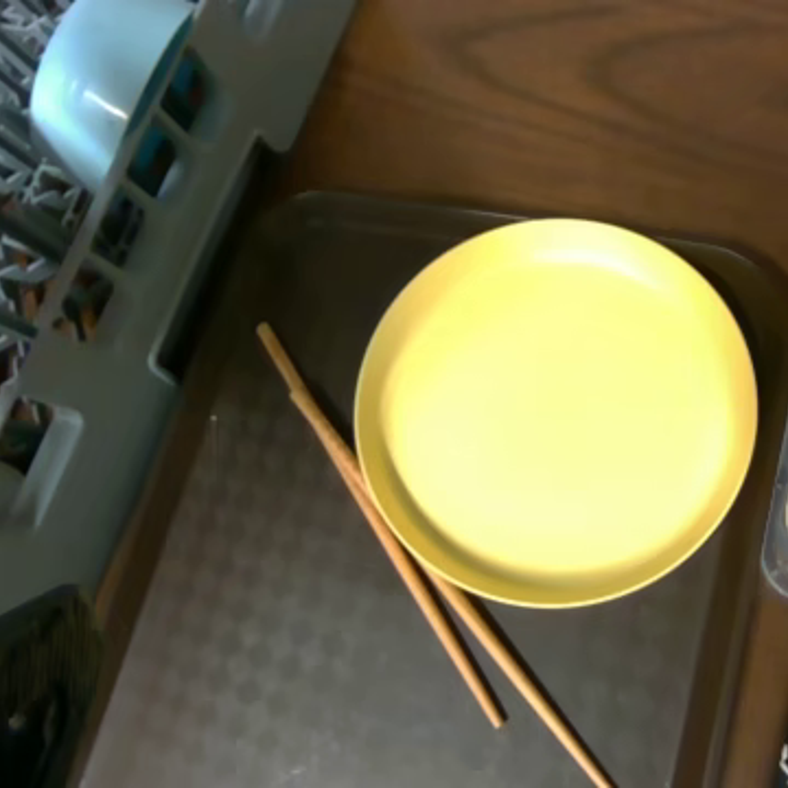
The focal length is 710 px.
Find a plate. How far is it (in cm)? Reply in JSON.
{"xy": [557, 401], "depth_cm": 34.8}
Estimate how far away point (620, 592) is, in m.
0.303
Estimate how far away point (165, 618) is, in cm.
36.6
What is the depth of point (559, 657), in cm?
31.6
